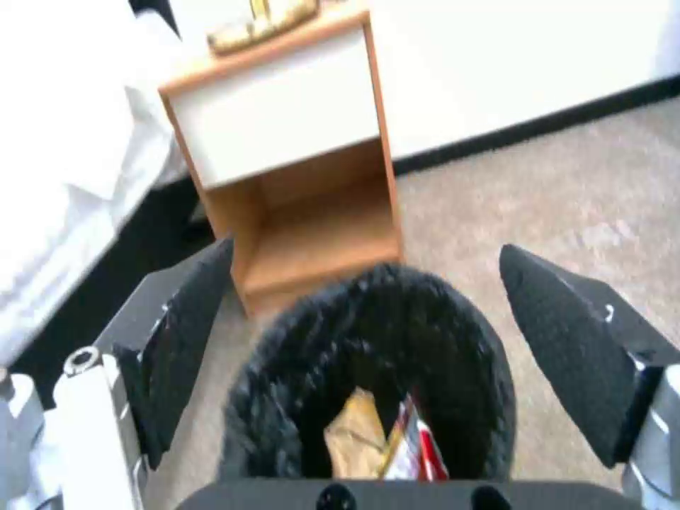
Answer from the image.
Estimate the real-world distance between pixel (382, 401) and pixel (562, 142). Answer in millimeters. Best guess: 879 millimeters.
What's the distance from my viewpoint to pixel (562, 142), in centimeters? About 98.4 centimeters from the camera.
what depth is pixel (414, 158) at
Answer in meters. 1.069 meters or so.
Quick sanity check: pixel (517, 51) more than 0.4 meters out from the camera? Yes.
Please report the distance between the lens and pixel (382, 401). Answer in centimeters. Pixel (382, 401) sits about 45.4 centimeters away.
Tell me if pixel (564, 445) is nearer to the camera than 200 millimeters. No.
